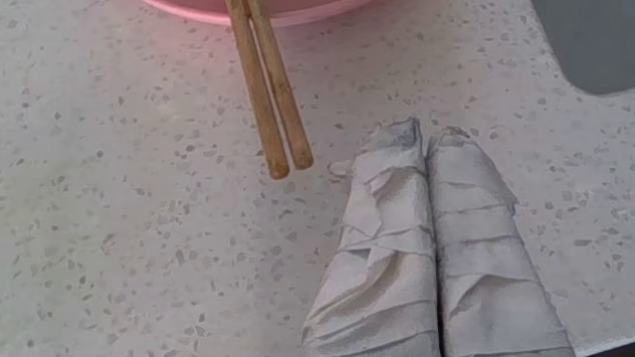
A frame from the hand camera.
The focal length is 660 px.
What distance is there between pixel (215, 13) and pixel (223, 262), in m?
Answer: Approximately 0.102 m
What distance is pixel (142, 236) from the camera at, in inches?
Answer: Approximately 10.7 in
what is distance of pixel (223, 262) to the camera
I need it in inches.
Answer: Approximately 10.4 in
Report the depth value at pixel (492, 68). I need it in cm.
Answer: Approximately 28.5 cm
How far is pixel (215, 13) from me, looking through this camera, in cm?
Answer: Approximately 27.3 cm
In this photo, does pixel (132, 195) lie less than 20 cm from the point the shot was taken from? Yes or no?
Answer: No
